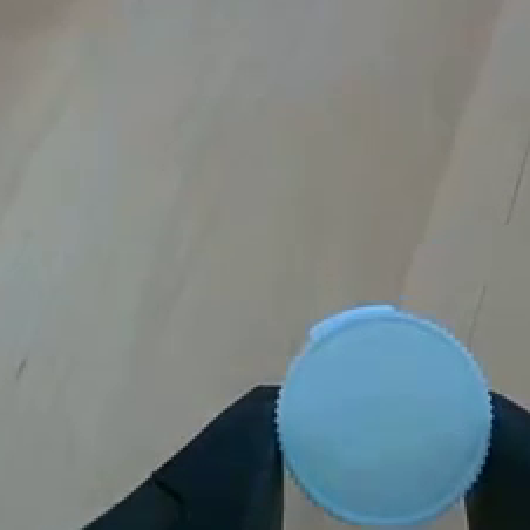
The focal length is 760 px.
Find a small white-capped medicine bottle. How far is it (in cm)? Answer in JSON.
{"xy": [388, 420], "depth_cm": 9.0}
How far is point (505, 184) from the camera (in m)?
0.181
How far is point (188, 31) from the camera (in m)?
0.192
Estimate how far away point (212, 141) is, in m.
0.183
